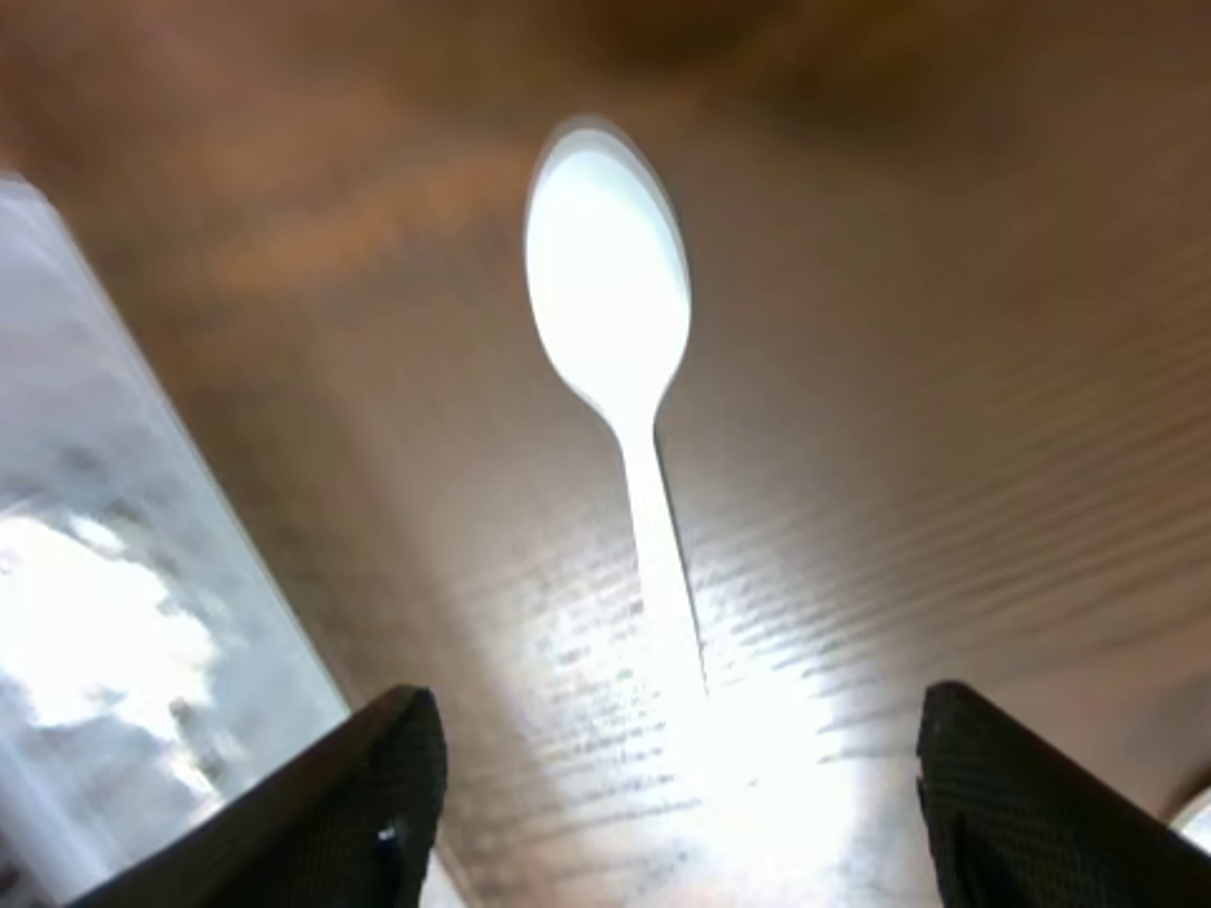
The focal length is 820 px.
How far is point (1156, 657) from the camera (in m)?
0.216
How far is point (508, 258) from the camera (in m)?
0.196
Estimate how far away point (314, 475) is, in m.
0.211
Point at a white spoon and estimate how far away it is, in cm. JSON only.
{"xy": [609, 286], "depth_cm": 19.7}
